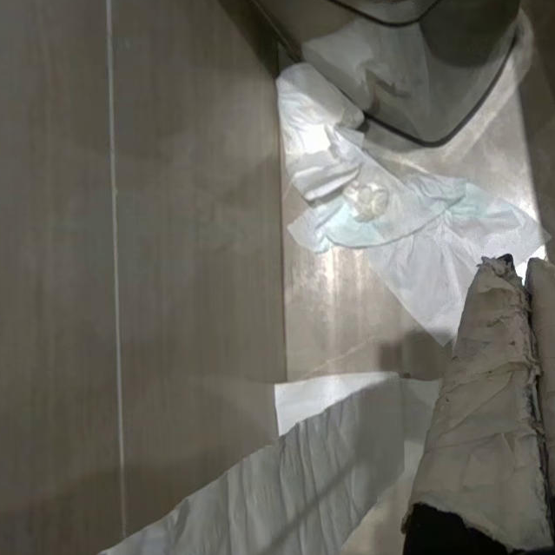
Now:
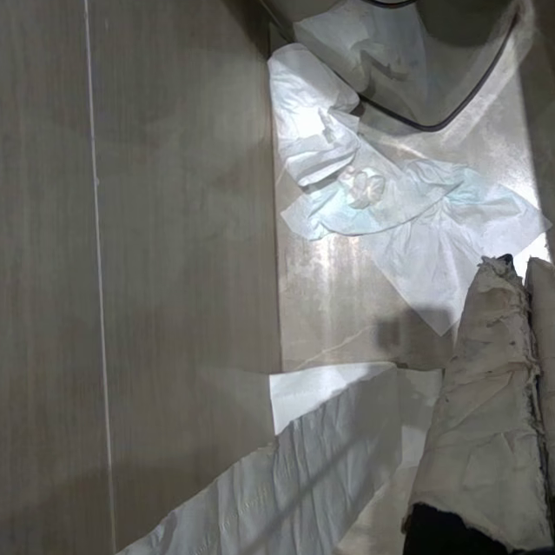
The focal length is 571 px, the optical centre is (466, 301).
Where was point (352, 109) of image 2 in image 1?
[357, 125]
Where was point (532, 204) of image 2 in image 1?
[532, 217]
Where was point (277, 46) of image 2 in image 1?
[285, 66]
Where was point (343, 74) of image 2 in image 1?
[349, 92]
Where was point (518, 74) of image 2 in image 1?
[518, 92]
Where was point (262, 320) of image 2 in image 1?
[268, 330]
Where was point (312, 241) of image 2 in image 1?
[317, 253]
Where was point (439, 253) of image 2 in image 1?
[440, 265]
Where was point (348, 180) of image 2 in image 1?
[353, 194]
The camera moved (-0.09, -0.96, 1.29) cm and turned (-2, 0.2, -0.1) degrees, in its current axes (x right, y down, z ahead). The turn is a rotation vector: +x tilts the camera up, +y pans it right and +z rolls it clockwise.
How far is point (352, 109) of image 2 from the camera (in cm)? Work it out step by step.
In image 1: (357, 125)
Lens distortion: small
With the camera's turn undone = (357, 125) rotated by (2, -0.2, 0.1) degrees = (354, 103)
Disparity in y = 103 - 109 = -6 px, too small to triangulate
Depth ≈ 57.8 cm
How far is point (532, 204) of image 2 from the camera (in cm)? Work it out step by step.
In image 1: (532, 217)
Lens distortion: small
With the camera's turn undone = (532, 217) rotated by (2, -0.2, 0.1) degrees = (531, 197)
Disparity in y = 197 - 204 = -7 px, too small to triangulate
Depth ≈ 60.3 cm
